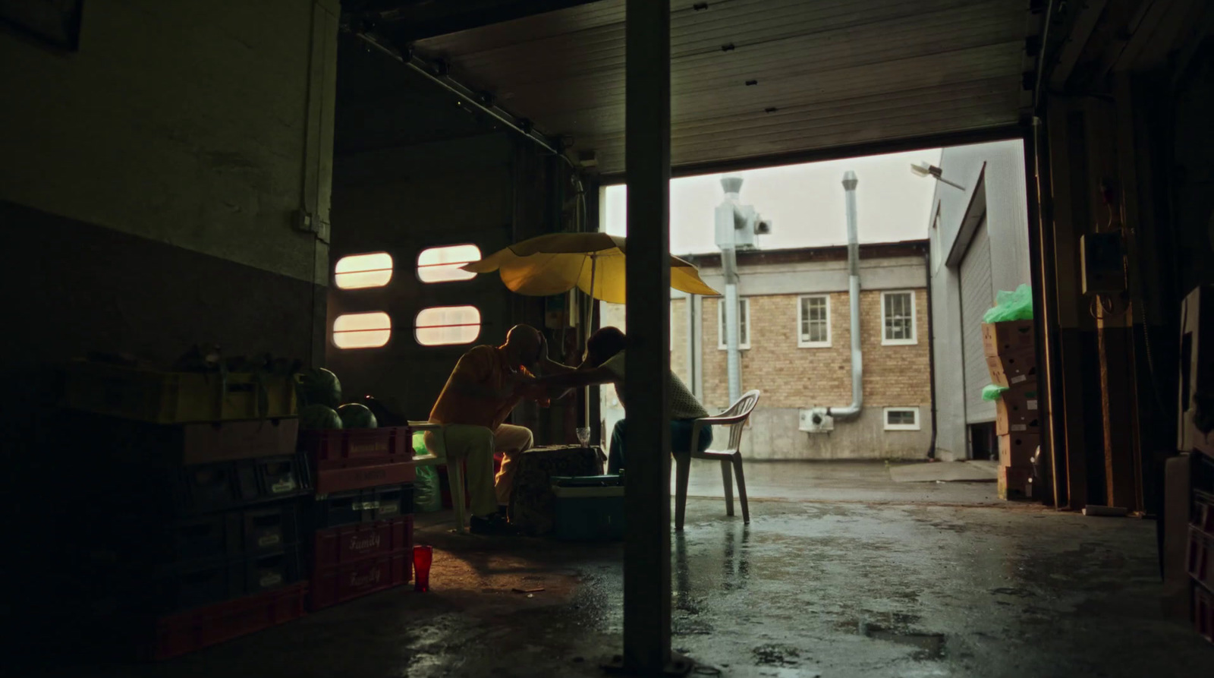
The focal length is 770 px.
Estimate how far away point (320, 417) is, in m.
3.799
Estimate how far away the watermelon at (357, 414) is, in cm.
413.3
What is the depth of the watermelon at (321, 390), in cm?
406.2
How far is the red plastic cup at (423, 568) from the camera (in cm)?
383.8
